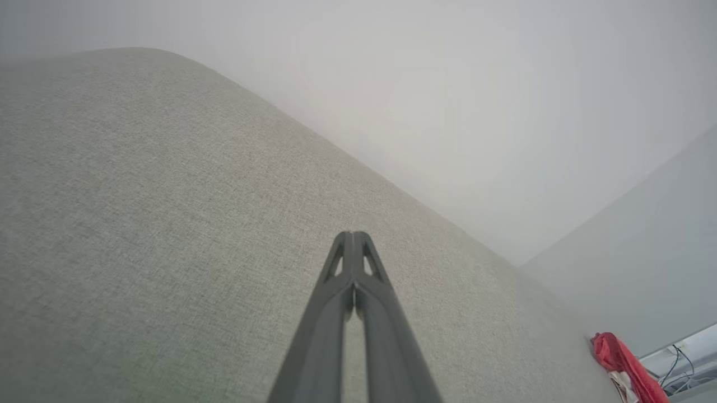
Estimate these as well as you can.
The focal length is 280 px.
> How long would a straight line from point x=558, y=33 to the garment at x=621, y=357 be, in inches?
23.1
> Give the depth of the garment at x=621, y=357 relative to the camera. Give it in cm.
45.1
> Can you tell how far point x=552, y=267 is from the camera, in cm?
82.4
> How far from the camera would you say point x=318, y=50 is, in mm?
539
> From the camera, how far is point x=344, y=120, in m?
0.613
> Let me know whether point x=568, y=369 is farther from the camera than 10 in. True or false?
True
